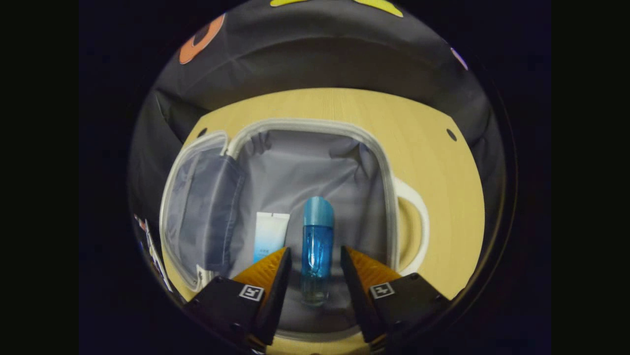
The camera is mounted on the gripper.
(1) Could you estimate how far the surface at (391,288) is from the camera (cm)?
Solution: 6.5 centimeters
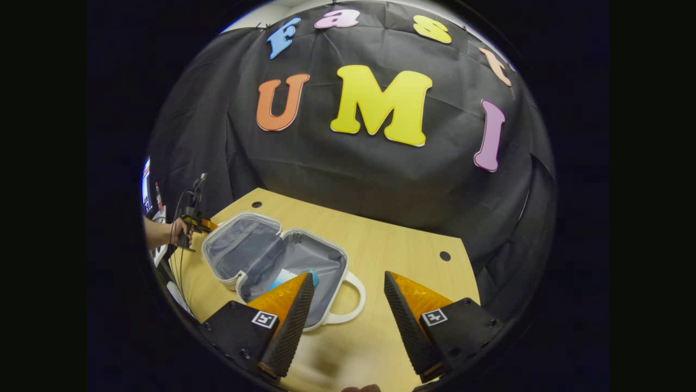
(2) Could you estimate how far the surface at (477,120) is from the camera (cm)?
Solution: 46.6 centimeters
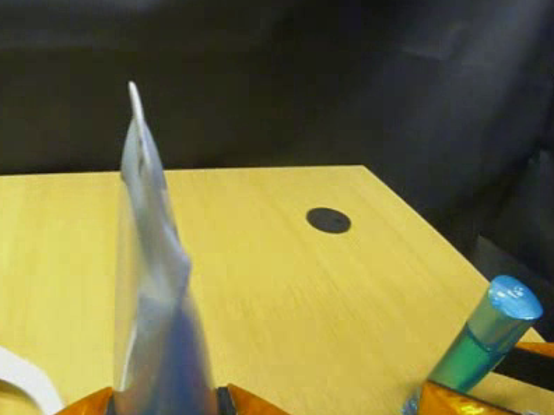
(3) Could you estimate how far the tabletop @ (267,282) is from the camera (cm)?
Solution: 38.9 centimeters
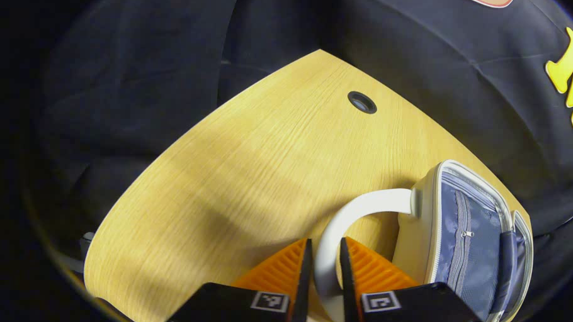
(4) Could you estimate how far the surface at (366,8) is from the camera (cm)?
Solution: 24.9 centimeters
